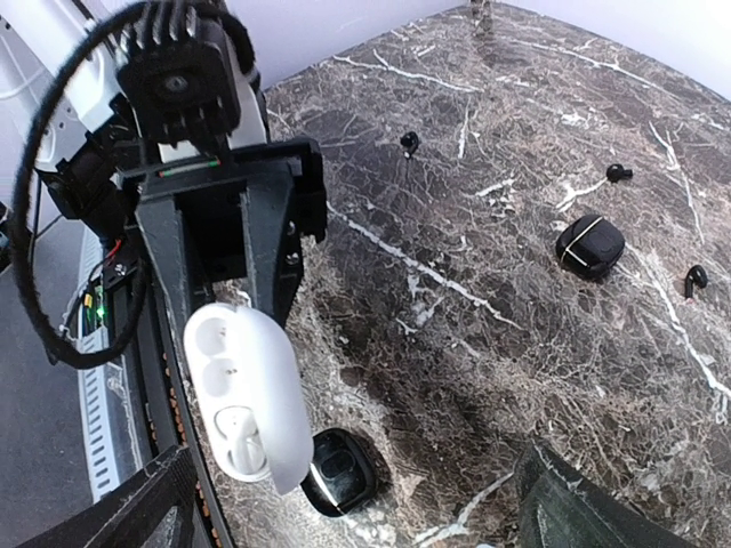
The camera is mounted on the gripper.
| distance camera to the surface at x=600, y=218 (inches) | 9.9 |
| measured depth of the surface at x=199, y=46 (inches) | 3.6 |
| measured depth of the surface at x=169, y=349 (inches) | 12.6 |
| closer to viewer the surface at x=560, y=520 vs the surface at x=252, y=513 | surface at x=560, y=520 |
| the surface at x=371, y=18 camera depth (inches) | 23.8 |
